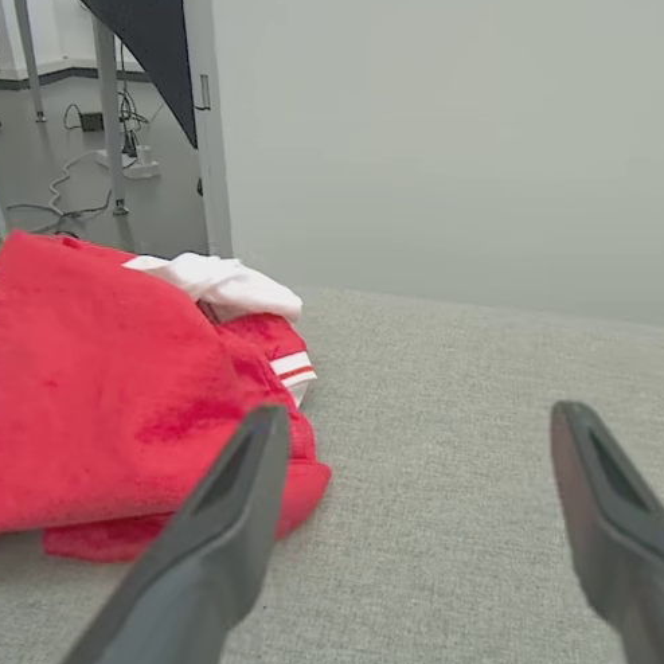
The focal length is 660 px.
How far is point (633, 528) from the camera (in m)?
0.077
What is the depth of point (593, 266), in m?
0.679
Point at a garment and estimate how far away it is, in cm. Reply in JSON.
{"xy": [97, 390], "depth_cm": 25.2}
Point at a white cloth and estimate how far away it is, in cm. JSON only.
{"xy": [222, 282], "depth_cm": 32.2}
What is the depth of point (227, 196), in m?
0.726
